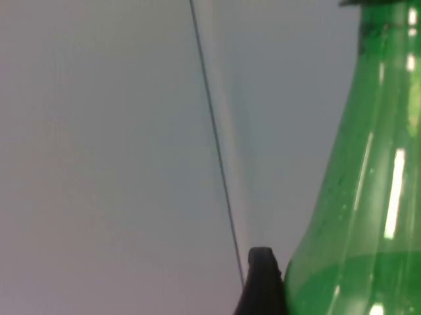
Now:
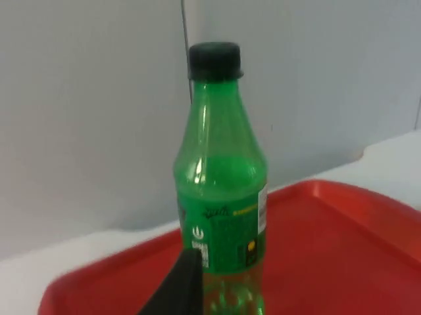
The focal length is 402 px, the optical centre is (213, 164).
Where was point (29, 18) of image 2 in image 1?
[86, 278]
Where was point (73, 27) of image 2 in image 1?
[127, 277]
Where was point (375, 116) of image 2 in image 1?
out of view
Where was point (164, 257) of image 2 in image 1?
out of view
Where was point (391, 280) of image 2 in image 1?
out of view
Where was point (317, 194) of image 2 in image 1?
out of view
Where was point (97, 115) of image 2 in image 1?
out of view
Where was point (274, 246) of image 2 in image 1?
out of view
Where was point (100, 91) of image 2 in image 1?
out of view
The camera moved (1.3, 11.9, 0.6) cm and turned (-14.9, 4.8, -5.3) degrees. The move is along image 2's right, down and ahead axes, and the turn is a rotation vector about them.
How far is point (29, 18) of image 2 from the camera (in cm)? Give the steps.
Match in image 1: (86, 278)
Lens distortion: small
Corrected for the turn = (86, 278) rotated by (14.9, -4.8, 5.3) degrees = (48, 159)
Shift in y = 159 − 18 = 141 px
Pixels from centre = 159 − 164 = -5 px
Depth = (focal length × move down − pixels from centre × move ahead) / shift = (402 × 11.9 − (-5) × 0.6) / 141 = (4783.8 − (-3)) / 141 = 4786.8 / 141 = 33.9 cm
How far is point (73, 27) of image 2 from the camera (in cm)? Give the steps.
Match in image 1: (127, 277)
Lens distortion: small
Corrected for the turn = (127, 277) rotated by (14.9, -4.8, 5.3) degrees = (89, 161)
Shift in y = 161 − 27 = 134 px
Pixels from centre = 161 − 164 = -3 px
Depth = (focal length × move down − pixels from centre × move ahead) / shift = (402 × 11.9 − (-3) × 0.6) / 134 = (4783.8 − (-1.8)) / 134 = 4785.6 / 134 = 35.7 cm
